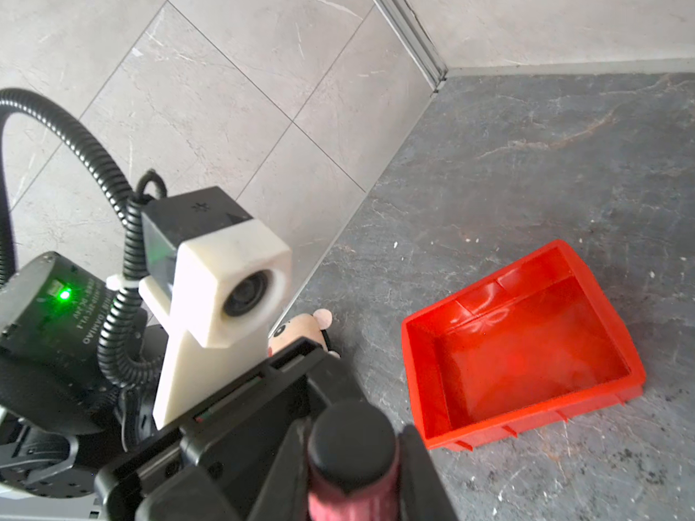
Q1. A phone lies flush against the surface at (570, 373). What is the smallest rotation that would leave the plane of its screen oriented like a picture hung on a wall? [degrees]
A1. 90

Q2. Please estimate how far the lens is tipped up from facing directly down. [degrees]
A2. 54

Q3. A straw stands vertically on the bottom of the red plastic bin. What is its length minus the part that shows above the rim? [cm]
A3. 6.2

